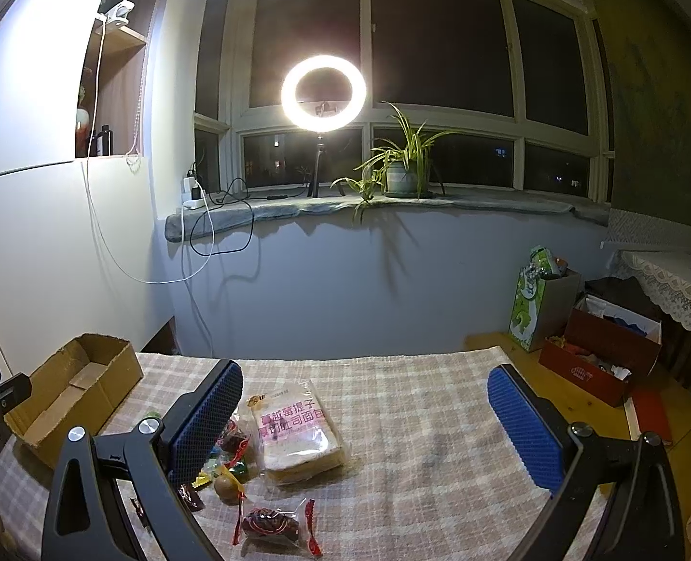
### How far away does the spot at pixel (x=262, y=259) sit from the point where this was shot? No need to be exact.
about 82 cm

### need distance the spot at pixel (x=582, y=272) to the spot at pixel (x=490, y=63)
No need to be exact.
about 130 cm

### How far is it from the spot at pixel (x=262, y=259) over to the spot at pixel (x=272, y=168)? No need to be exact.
about 86 cm

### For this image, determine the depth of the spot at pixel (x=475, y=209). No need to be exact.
about 77 cm

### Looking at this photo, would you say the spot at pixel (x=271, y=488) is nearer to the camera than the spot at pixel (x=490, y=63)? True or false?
true

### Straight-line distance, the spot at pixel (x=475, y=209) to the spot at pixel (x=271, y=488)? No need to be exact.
about 81 cm

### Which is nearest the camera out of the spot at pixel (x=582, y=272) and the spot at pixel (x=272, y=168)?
the spot at pixel (x=582, y=272)

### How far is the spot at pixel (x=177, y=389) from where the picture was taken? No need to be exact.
about 37 cm

